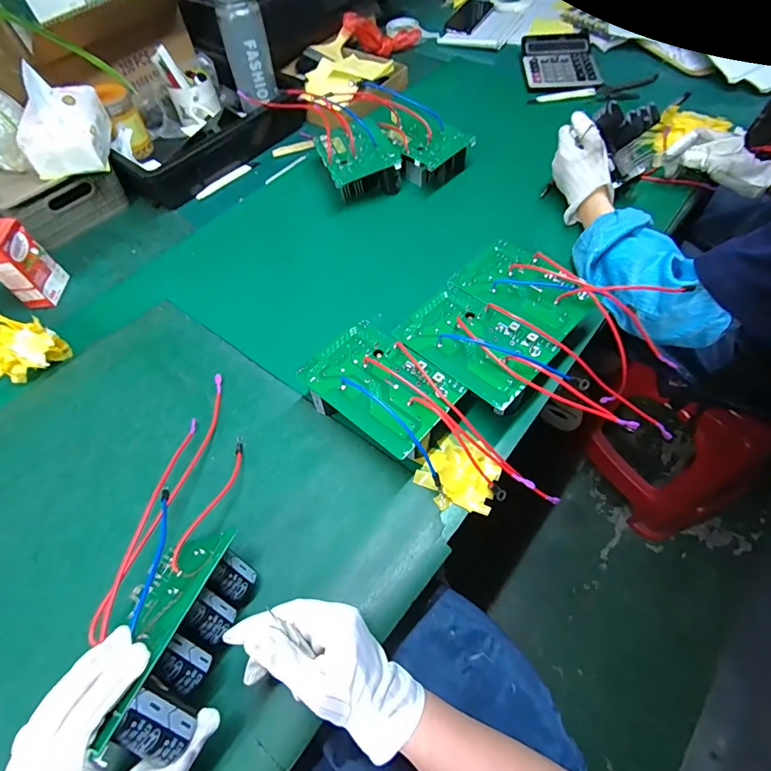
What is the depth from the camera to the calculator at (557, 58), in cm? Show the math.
Edges: (521, 67), (598, 67)
Real size across the view ≈ 16.3 cm
Size in pixels = 598 - 521 = 77 px
Focal length ≈ 430 px
Distance = focal length * real size / size in pixels = 430 * 16.3 / 77 = 91.0 cm
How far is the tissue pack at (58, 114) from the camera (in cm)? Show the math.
Edges: (40, 76), (40, 179)
Real size across the view ≈ 15.4 cm
Size in pixels = 179 - 76 = 103 px
Distance = focal length * real size / size in pixels = 430 * 15.4 / 103 = 64.3 cm
